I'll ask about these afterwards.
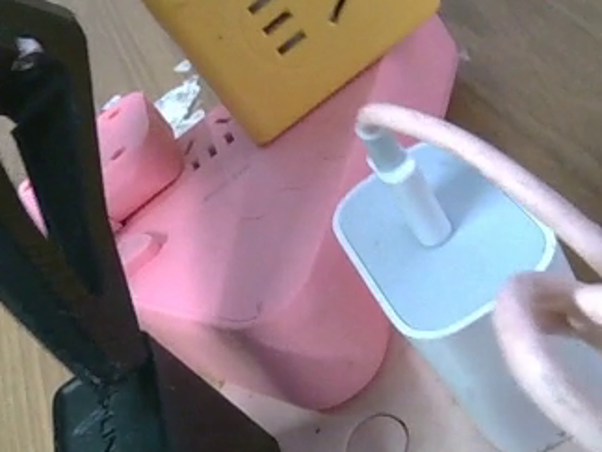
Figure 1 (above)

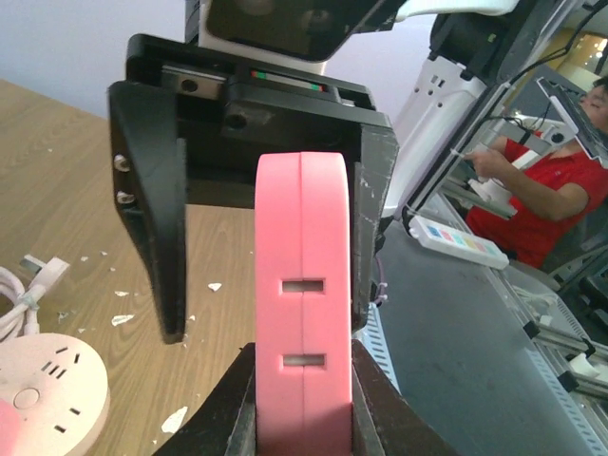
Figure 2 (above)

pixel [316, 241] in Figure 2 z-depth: 6 cm
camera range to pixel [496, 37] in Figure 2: 37 cm
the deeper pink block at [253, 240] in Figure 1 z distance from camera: 17 cm
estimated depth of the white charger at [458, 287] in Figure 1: 12 cm
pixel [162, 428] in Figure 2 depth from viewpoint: 31 cm
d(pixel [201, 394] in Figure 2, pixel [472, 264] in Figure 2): 76 cm
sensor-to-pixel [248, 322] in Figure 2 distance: 45 cm
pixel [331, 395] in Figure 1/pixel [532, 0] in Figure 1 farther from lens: pixel [532, 0] in Figure 1
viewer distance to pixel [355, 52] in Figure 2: 69 cm
